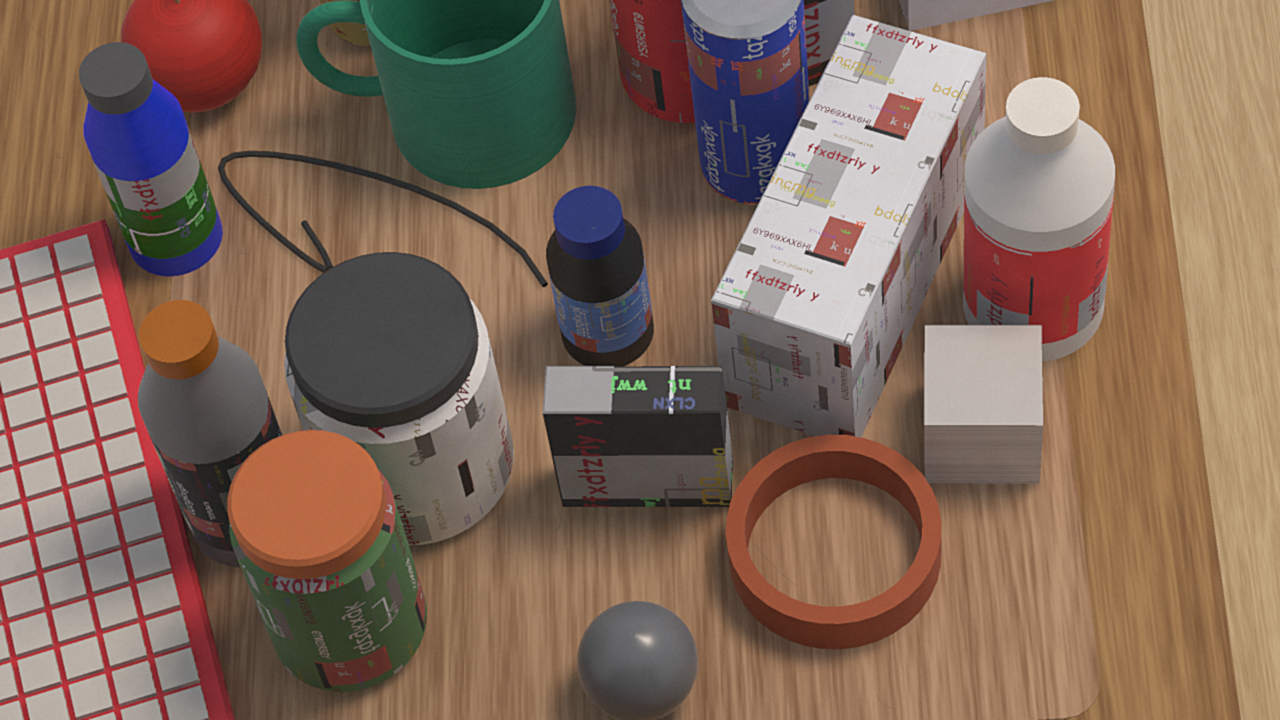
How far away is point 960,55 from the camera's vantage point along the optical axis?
135.3cm

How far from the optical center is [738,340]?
1.315 meters

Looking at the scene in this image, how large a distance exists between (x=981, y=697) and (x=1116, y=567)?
0.280 feet

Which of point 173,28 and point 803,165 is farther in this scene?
point 173,28

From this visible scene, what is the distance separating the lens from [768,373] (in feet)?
4.358

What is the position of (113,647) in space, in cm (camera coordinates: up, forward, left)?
(-12.4, 131.4, 22.6)

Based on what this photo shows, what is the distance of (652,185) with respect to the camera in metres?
1.439

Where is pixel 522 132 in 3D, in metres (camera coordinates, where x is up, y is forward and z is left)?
(0.106, 1.419, 0.055)

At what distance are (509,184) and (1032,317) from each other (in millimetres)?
265

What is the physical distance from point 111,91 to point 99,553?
0.664 ft

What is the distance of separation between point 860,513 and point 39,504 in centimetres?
36.3

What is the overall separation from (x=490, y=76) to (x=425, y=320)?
15.4cm

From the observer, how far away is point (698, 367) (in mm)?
1286

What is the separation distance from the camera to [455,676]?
1.311 m

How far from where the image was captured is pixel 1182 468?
4.382ft

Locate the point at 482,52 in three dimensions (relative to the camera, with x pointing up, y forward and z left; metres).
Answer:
(0.149, 1.484, 0.076)

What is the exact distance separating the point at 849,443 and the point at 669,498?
83mm

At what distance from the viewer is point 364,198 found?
1449 millimetres

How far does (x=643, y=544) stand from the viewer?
133.7 centimetres
